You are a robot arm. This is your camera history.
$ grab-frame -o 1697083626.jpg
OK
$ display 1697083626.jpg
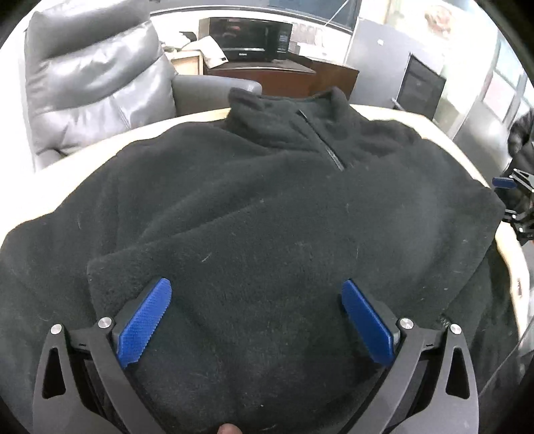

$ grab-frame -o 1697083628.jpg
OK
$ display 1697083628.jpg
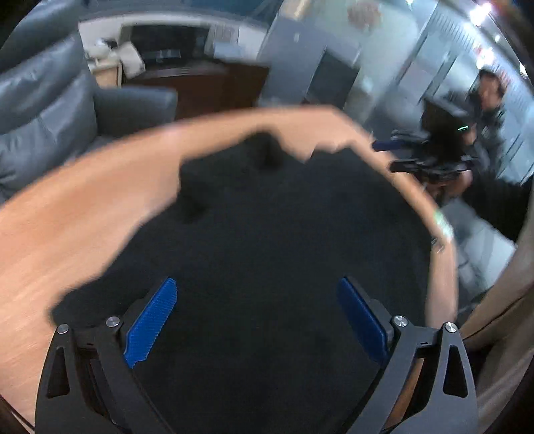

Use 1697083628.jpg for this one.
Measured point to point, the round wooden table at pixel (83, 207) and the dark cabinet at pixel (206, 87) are 1187 mm apart.
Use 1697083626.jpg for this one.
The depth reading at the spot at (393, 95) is 1214 mm.
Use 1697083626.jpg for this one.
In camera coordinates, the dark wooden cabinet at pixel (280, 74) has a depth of 956 mm.
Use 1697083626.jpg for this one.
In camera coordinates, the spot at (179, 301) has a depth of 103 mm.
